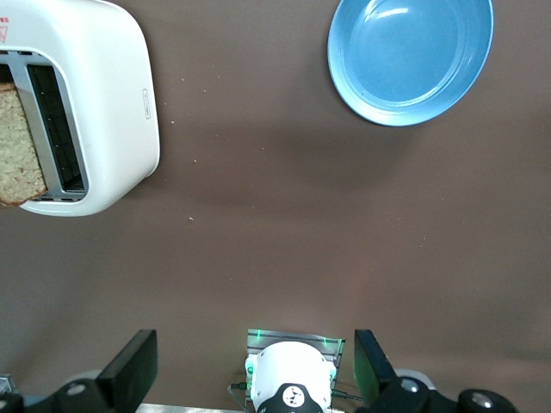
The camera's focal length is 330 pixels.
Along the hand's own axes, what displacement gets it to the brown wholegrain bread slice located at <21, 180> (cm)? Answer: Left 24.6 cm, up 7.7 cm and forward 17.2 cm.
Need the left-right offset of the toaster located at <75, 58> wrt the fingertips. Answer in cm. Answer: Left 17.7 cm.
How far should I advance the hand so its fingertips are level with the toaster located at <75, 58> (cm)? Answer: ~15.6 cm.
